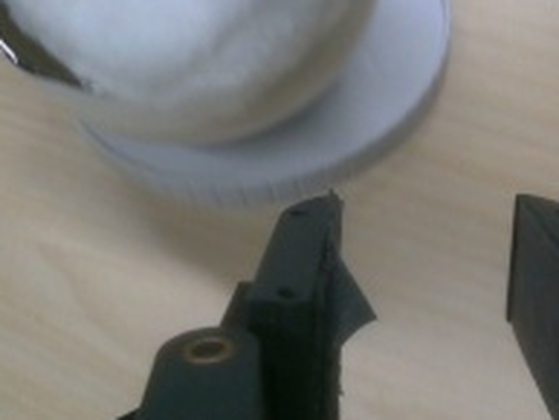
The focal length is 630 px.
Prompt: farther from camera: the spot at [265, 181] or the spot at [152, 68]?
Response: the spot at [265, 181]

Prompt: Checking: how far is the spot at [253, 183] from my camera right now?
Response: 0.24 meters

Prompt: how far away is the spot at [120, 189] from the camera in this shot
Response: 0.26 meters

Prompt: Would you say the spot at [499, 137] sits under 0.2 meters away from the camera? Reply YES or NO.
Response: NO

